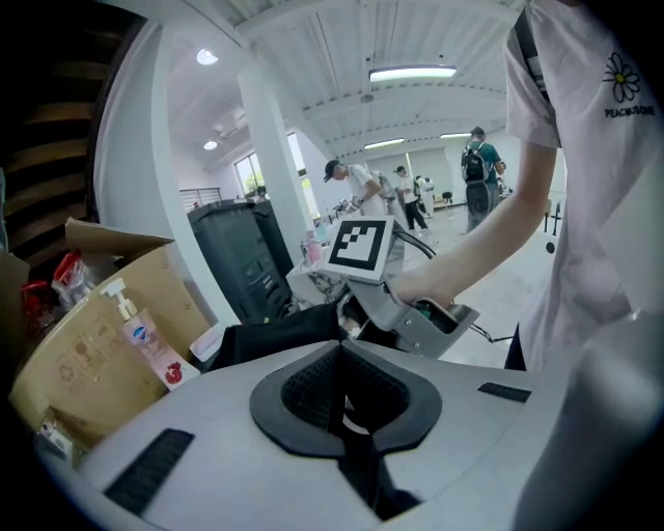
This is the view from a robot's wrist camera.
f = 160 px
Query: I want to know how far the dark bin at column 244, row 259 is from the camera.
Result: roughly 0.924 metres
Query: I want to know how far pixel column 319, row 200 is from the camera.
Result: roughly 5.136 metres
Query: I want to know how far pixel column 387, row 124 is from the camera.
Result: roughly 3.144 metres
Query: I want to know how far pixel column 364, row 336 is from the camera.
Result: roughly 0.147 metres
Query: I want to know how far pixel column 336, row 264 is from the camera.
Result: roughly 0.151 metres
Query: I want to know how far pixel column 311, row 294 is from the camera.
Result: roughly 0.831 metres
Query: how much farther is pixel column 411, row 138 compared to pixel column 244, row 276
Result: roughly 2.893 metres
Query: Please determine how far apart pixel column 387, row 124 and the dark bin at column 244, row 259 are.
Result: roughly 4.602 metres
